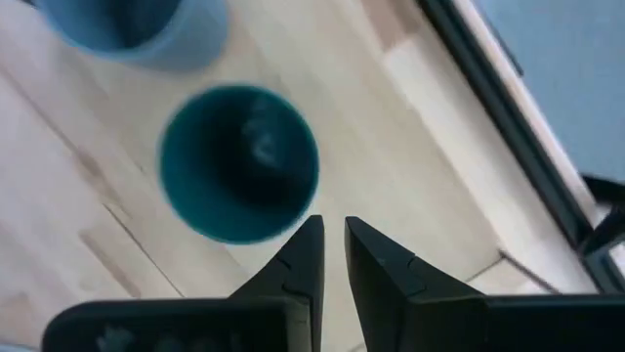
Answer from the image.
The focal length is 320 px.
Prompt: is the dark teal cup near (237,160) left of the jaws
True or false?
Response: True.

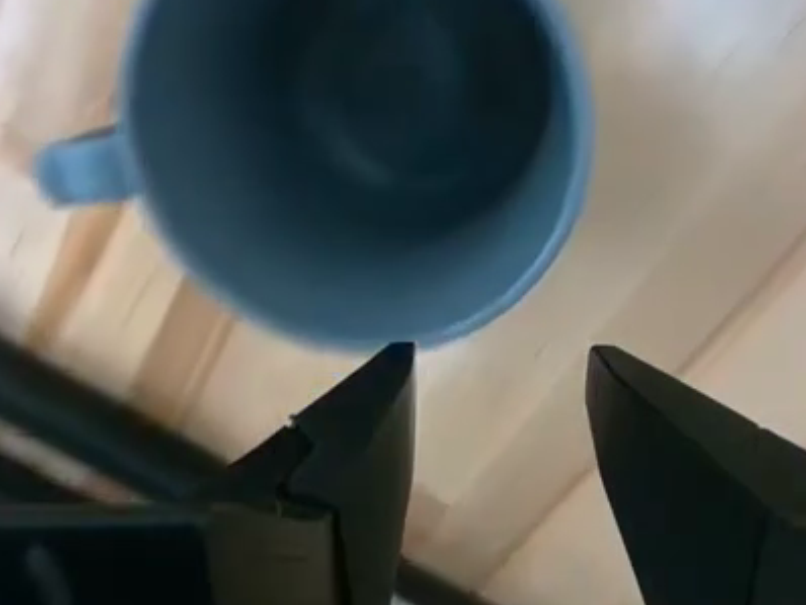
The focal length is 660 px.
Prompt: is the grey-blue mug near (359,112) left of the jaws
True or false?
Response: True.

